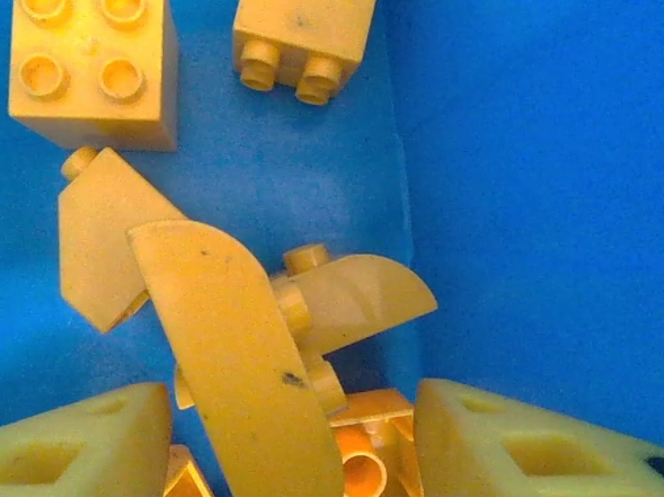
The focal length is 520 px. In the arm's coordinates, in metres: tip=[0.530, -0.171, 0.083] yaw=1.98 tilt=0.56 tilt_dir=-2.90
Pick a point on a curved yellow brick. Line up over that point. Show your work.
Curved yellow brick: pixel (238, 348)
Spot straight below the gripper: (290, 410)
Error right in the picture ≈ -0.010 m
Error up in the picture ≈ 0.013 m
Picture right, in the arm's axes = (cos(yaw), sin(yaw)) = (cos(1.98), sin(1.98)) = (-0.398, 0.917)
Picture up, in the arm's axes = (-sin(yaw), cos(yaw)) = (-0.917, -0.398)
Move = error right × picture right + error up × picture up = -0.010 × (-0.398, 0.917) + 0.013 × (-0.917, -0.398) = (-0.008, -0.014) m
Goal = tip + move = (0.530, -0.171) + (-0.008, -0.014) = (0.522, -0.185) m
Length of the move = √((-0.008)² + (-0.014)²) = 0.016 m
Already lined up (within 0.02 m)? 0.016 < 0.02, so yes
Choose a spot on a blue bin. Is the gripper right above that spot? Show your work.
Blue bin: pixel (513, 164)
Spot straight below the gripper: (290, 410)
Error right in the picture ≈ 0.041 m
Error up in the picture ≈ 0.045 m
Picture right, in the arm's axes = (cos(yaw), sin(yaw)) = (cos(1.98), sin(1.98)) = (-0.398, 0.917)
Picture up, in the arm's axes = (-sin(yaw), cos(yaw)) = (-0.917, -0.398)
Move = error right × picture right + error up × picture up = 0.041 × (-0.398, 0.917) + 0.045 × (-0.917, -0.398) = (-0.058, 0.020) m
Goal = tip + move = (0.530, -0.171) + (-0.058, 0.020) = (0.472, -0.151) m
Length of the move = √((-0.058)² + 0.020²) = 0.061 m
Lined up (within 0.02 m)? 0.061 ≥ 0.02, so no
